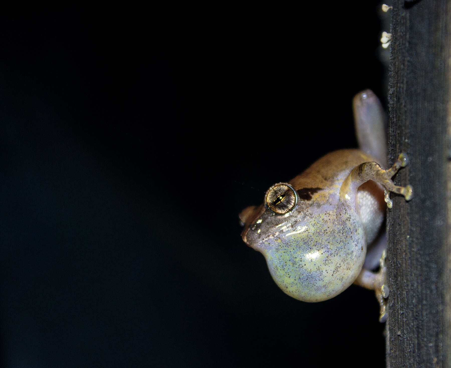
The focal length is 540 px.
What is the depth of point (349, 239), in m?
0.070
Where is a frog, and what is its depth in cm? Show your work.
Location: (331, 216)
Edges: (291, 295), (385, 115)
Span in pixels = √((385 − 291)² + (295 − 115)²) = 203 px
True span ≈ 2.7 cm
Distance = focal length × true span / span in pixels = 540 × 2.7 / 203 = 7.2 cm
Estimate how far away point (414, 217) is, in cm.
6.0
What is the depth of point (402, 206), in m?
0.062
